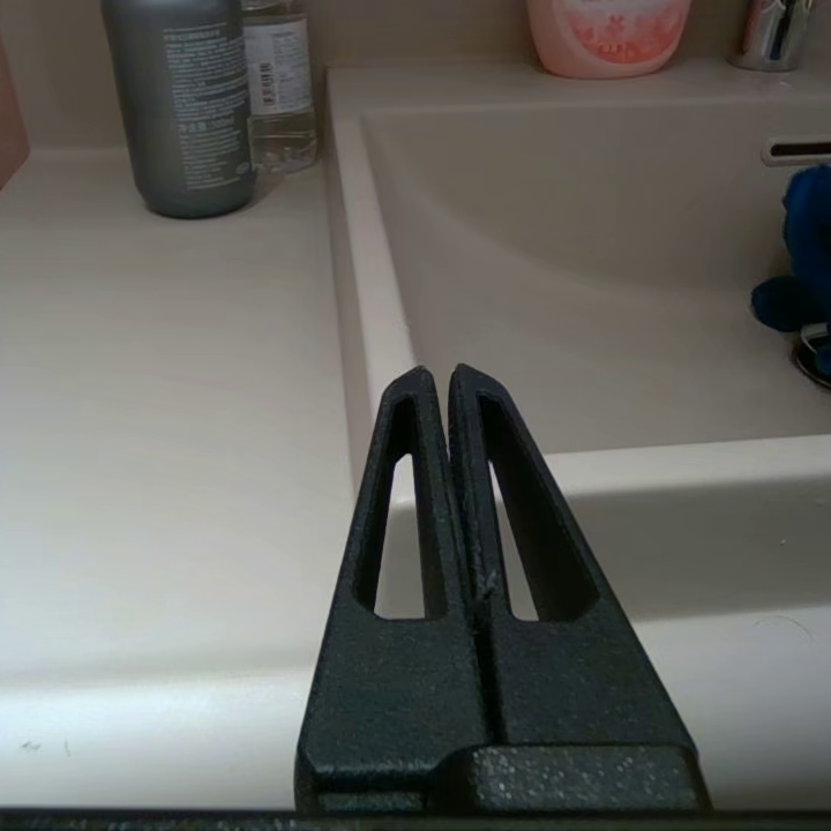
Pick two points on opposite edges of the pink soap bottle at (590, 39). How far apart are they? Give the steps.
True size ≈ 10.2 cm
Edge pixels: (534, 39), (680, 39)
Size in pixels = 680 − 534 = 146 px
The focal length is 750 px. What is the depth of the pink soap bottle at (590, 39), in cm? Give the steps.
Depth = focal length × true size ÷ size in pixels = 750 × 10.2 ÷ 146 = 52.4 cm
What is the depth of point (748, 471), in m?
0.180
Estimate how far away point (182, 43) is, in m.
0.395
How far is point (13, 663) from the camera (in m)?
0.217
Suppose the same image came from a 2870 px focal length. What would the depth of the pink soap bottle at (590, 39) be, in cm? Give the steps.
Depth = focal length × true size ÷ size in pixels = 2870 × 10.2 ÷ 146 = 200.5 cm
